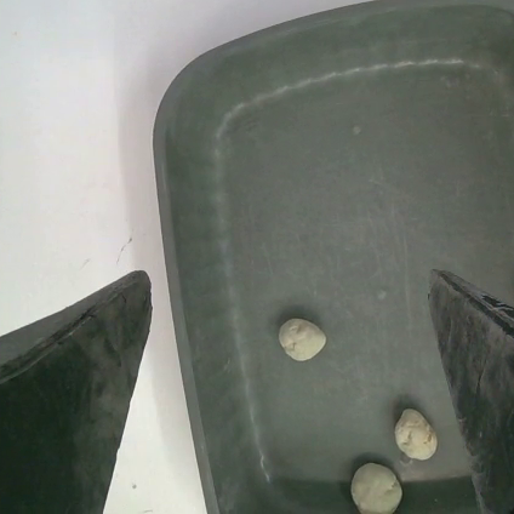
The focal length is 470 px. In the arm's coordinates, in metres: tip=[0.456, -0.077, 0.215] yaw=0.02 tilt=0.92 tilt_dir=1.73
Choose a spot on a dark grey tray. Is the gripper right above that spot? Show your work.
Dark grey tray: at (349, 150)
Spot straight below the gripper: (343, 256)
Offset right in the picture ≈ 0.006 m
Offset up in the picture ≈ 0.076 m
Picture right, in the arm's axes = (cos(yaw), sin(yaw)) = (cos(0.02), sin(0.02)) = (1.000, 0.020)
Picture up, in the arm's axes = (-sin(yaw), cos(yaw)) = (-0.020, 1.000)
Move = offset right × picture right + offset up × picture up = 0.006 × (1.000, 0.020) + 0.076 × (-0.020, 1.000) = (0.004, 0.076) m
Target = tip + move = (0.456, -0.077) + (0.004, 0.076) = (0.460, -0.001) m
Distance to move = √(0.004² + 0.076²) = 0.076 m
Lined up (within 0.02 m)? 0.076 ≥ 0.02, so no
